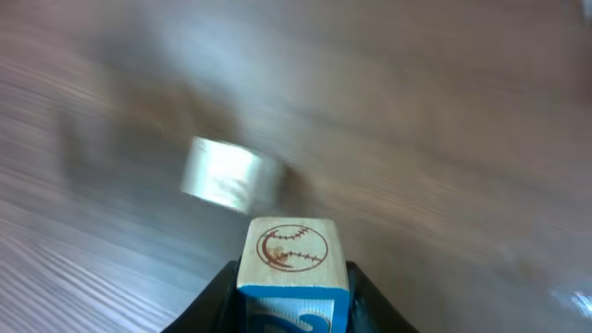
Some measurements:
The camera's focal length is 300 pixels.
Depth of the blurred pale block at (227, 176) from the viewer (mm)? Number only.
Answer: 156
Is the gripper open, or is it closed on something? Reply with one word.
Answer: Closed
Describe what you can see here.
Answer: A small block with a baseball on one face and part of a blue number on another is held between dark gripper fingers, with another pale block blurred on a brown wood-look surface behind it.
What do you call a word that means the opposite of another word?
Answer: An antonym
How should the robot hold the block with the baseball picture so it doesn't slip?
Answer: Grip it firmly by opposite sides
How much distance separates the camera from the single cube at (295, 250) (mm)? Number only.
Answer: 87
